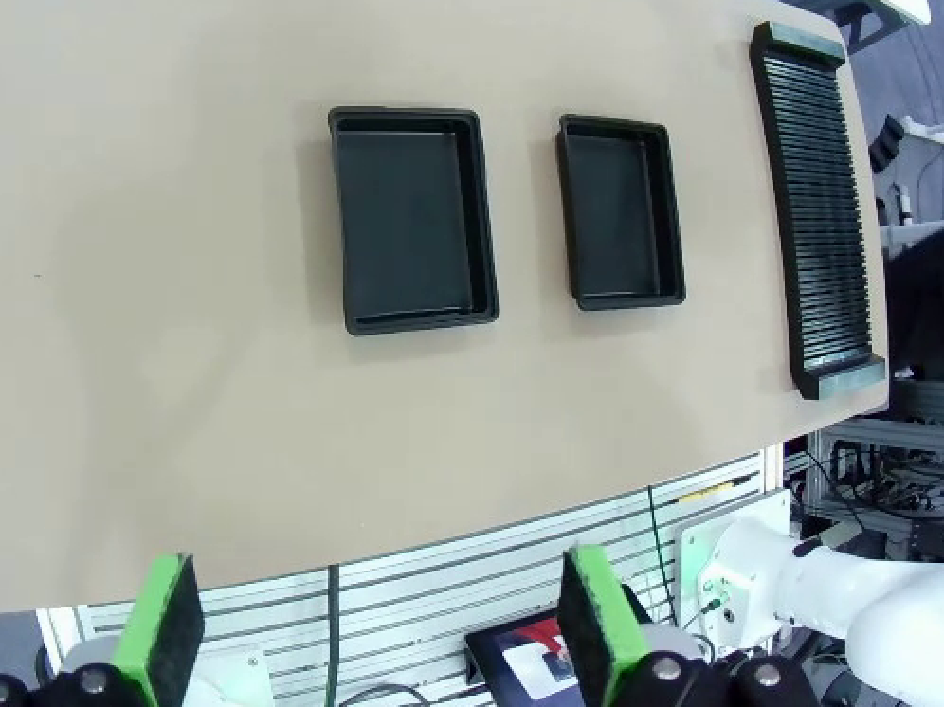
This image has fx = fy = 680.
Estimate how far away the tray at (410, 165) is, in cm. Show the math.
Physical size ~ 12.7 cm
Opposite edges: (342, 222), (486, 211)
Size in the image = sqrt((486 - 342)**2 + (222 - 211)**2) = 144 px
Distance = focal length * physical size / size in the image = 680 * 12.7 / 144 = 60.0 cm
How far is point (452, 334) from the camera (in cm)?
61.0
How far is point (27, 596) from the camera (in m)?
0.499
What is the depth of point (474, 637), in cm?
77.5
